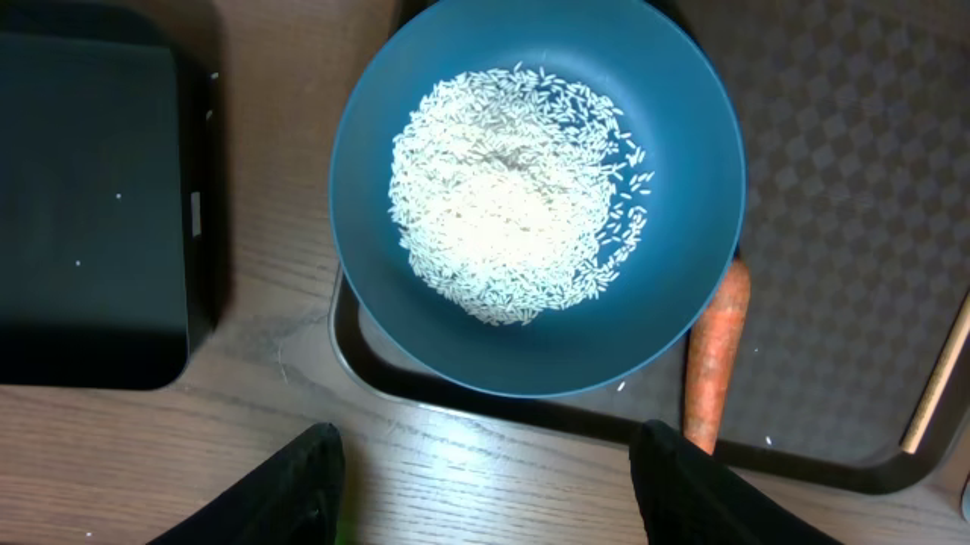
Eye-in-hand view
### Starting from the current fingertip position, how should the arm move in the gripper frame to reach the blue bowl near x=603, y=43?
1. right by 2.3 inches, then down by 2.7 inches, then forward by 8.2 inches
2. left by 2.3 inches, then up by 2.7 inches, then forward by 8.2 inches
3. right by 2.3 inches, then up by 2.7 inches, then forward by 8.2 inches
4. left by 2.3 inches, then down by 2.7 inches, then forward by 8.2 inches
3.

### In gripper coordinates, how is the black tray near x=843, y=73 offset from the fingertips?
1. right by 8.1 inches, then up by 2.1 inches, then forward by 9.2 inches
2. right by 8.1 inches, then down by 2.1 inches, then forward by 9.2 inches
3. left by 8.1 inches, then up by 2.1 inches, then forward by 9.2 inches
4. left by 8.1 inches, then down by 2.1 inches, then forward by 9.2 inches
1.

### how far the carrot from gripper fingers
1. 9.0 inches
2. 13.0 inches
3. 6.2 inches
1.

